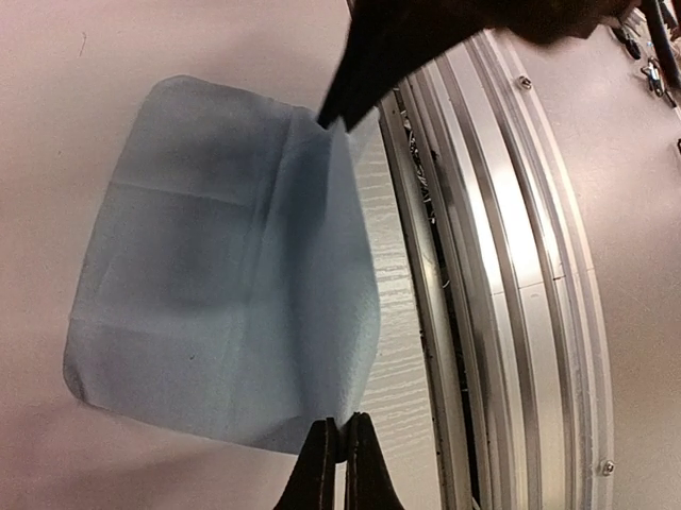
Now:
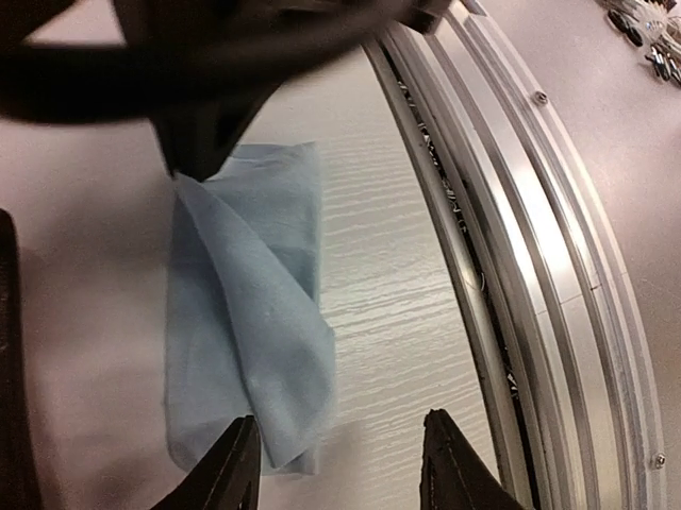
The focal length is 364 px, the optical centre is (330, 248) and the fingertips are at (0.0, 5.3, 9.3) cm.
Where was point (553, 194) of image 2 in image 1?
[525, 178]
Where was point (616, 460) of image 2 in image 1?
[563, 464]
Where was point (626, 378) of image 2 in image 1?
[581, 377]
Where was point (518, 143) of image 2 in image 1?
[495, 123]
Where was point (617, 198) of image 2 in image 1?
[591, 193]
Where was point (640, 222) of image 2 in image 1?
[613, 221]
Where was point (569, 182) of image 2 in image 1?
[543, 168]
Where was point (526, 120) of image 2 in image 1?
[506, 102]
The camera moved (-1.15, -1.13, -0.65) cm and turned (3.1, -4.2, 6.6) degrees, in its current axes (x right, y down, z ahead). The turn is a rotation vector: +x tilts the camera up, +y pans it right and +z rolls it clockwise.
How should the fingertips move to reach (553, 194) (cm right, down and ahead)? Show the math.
Match in image 1: (525, 178)
Lens distortion: too large to triangulate
Depth by eye ≈ 17.4 cm
Right of the camera ≈ 12.4 cm
Down from the camera ≈ -3.0 cm
From the fingertips = (right, down, depth) − fingertips = (12.4, -3.0, 17.4) − (0.0, 5.3, 9.3) = (12.4, -8.3, 8.1) cm
Would the fingertips close on that exact spot? no
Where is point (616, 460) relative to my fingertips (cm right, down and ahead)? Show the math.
Match in image 1: (563, 464)
Lens distortion: too large to triangulate
Depth by eye ≈ 13.1 cm
Right of the camera ≈ 15.6 cm
Down from the camera ≈ 11.6 cm
From the fingertips = (right, down, depth) − fingertips = (15.6, 11.6, 13.1) − (0.0, 5.3, 9.3) = (15.6, 6.3, 3.8) cm
Would the fingertips close on that exact spot? no
